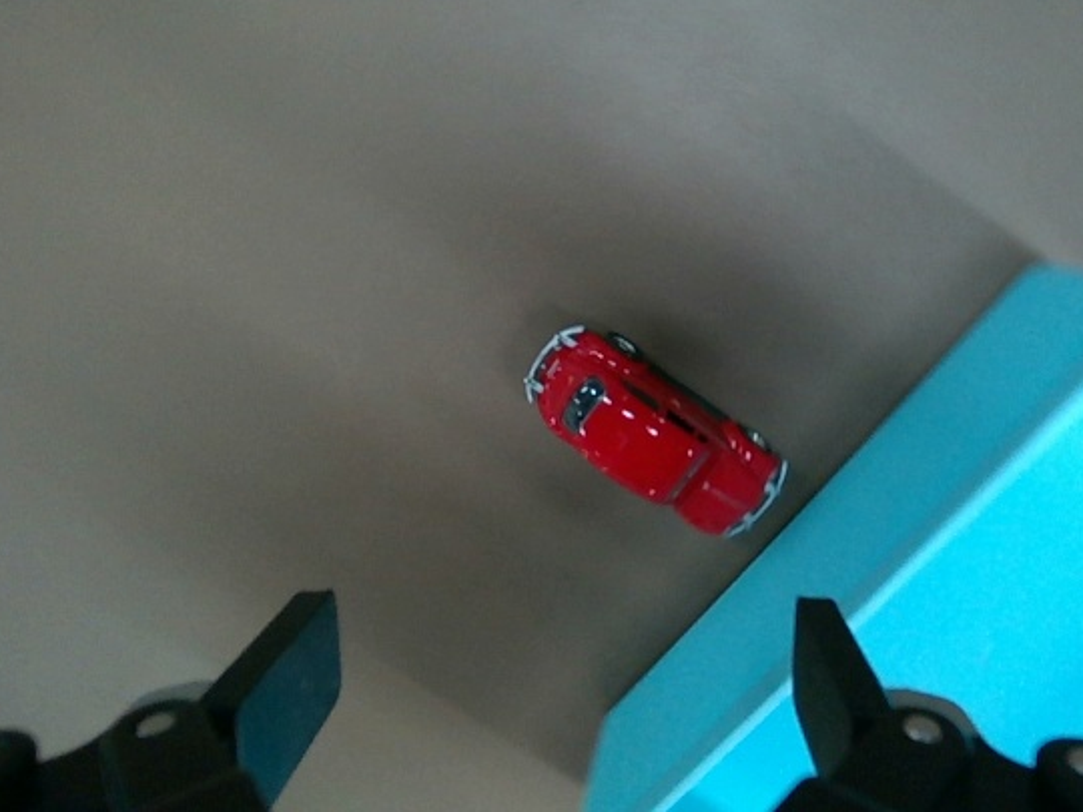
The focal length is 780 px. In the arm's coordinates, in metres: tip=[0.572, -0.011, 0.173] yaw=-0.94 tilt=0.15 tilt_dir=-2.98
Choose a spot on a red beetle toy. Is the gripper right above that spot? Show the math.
Red beetle toy: at (648, 432)
Spot straight below the gripper: (617, 401)
Offset right in the image ≈ 0.012 m
Offset up in the image ≈ -0.011 m
Image right, in the arm's axes = (cos(yaw), sin(yaw)) = (cos(-0.94), sin(-0.94)) = (0.590, -0.808)
Image up, in the arm's axes = (-sin(yaw), cos(yaw)) = (0.808, 0.590)
Move = offset right × image right + offset up × image up = 0.012 × (0.590, -0.808) + (-0.011) × (0.808, 0.590) = (-0.002, -0.016) m
Goal = tip + move = (0.572, -0.011) + (-0.002, -0.016) = (0.570, -0.027) m
Length of the move = √((-0.002)² + (-0.016)²) = 0.016 m
Lined up (within 0.02 m)? 0.016 < 0.02, so yes
